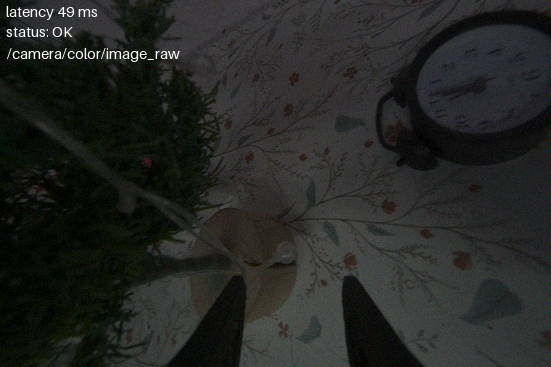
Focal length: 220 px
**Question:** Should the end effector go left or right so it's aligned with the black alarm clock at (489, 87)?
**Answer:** I'd say right.

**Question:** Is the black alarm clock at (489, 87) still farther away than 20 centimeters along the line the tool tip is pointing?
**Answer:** nope

